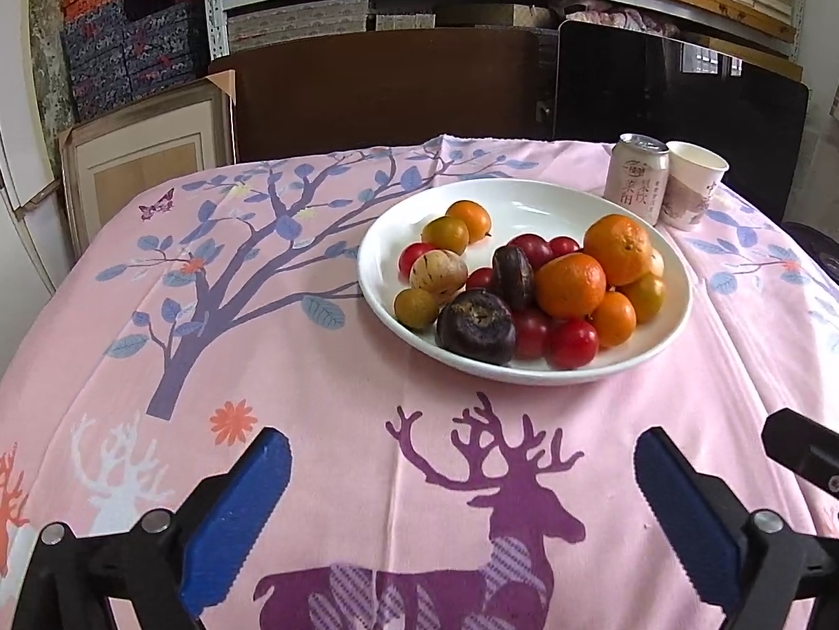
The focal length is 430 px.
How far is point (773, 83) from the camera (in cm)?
94.0
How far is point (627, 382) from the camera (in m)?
0.262
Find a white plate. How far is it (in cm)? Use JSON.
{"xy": [549, 210], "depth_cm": 40.2}
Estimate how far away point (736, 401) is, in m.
0.246
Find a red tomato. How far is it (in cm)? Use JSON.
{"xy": [572, 341], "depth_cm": 24.7}
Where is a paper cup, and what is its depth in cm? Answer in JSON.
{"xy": [699, 170], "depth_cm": 36.3}
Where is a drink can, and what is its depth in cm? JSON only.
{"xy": [641, 161], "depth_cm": 36.9}
